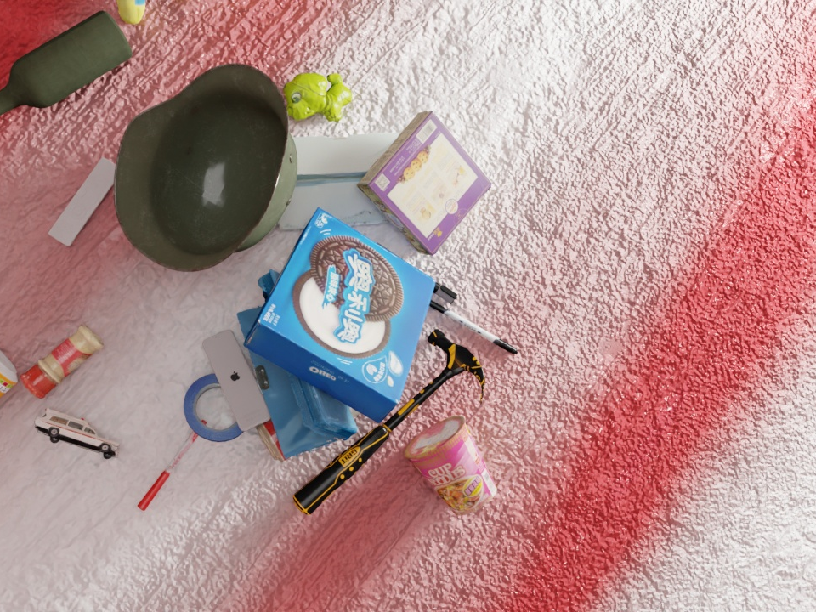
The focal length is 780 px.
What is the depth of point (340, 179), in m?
1.088
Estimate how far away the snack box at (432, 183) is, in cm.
110.0
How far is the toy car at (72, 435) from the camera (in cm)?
102.8
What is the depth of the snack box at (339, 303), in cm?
99.7
